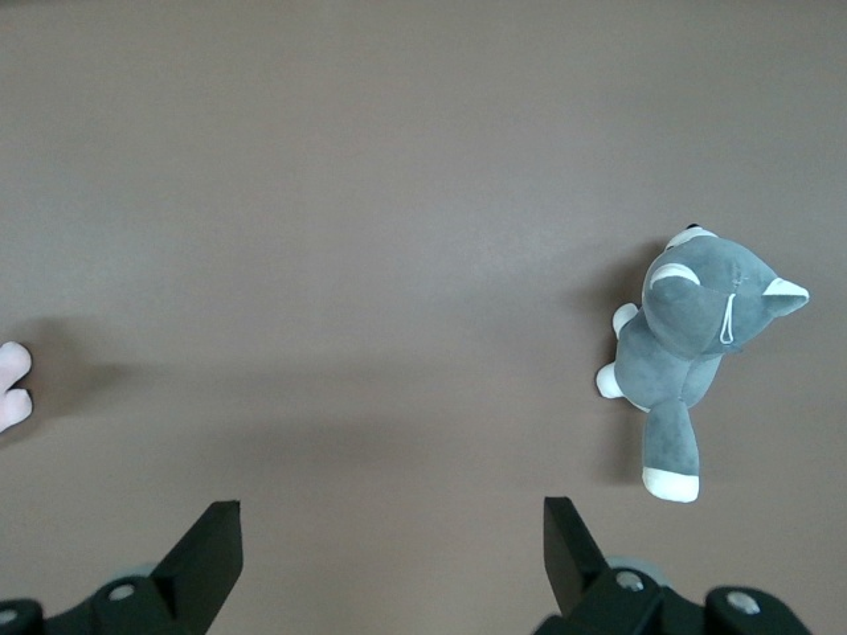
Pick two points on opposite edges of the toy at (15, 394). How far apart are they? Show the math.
Actual size ~ 9.3 cm
Edges: (15, 343), (15, 423)
Apparent size = 423 - 343 = 80 px
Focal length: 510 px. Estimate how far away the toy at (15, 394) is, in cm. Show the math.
Distance from the camera = focal length * actual size / apparent size = 510 * 9.3 / 80 = 59.3 cm
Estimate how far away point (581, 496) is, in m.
0.615
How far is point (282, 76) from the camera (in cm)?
59.0
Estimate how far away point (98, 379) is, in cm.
60.6
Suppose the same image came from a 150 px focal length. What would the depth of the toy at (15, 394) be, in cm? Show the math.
Distance from the camera = focal length * actual size / apparent size = 150 * 9.3 / 80 = 17.4 cm
